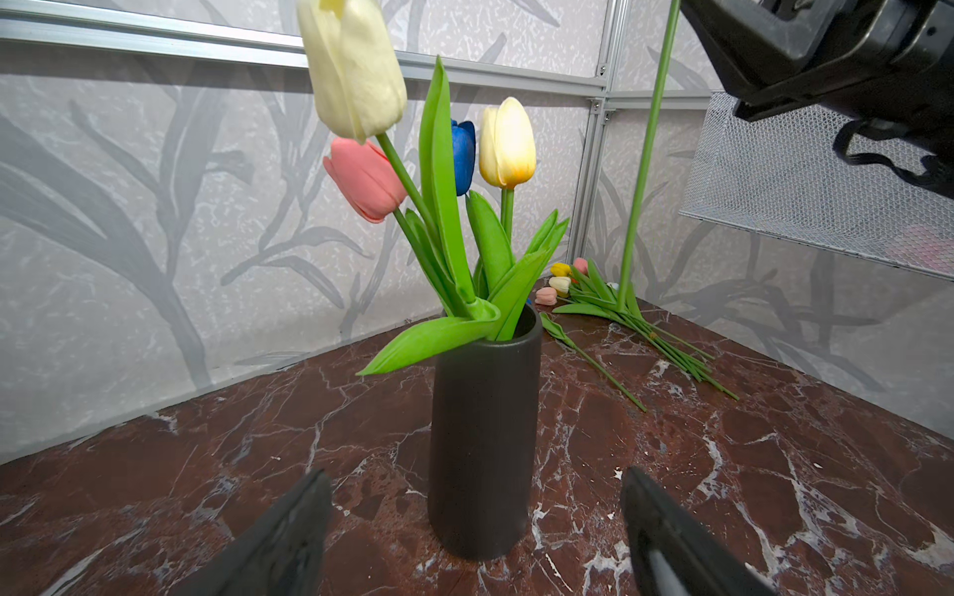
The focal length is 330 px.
If the picture were mirrored top-to-bottom, would the black vase then sit nearer the top edge than the blue tulip at column 462, row 131? yes
Would the yellow tulip at column 353, row 60 need a longer hook than the black vase to pull it in to the camera? no
Viewing this photo on a small screen that starts at the top and scrolls down, which of the yellow tulip at column 353, row 60 or the black vase comes into view first? the yellow tulip
A time-of-flight sensor at the camera times light round trips. Which gives the shorter round trip: the yellow tulip at column 353, row 60 or the blue tulip at column 462, row 131? the yellow tulip
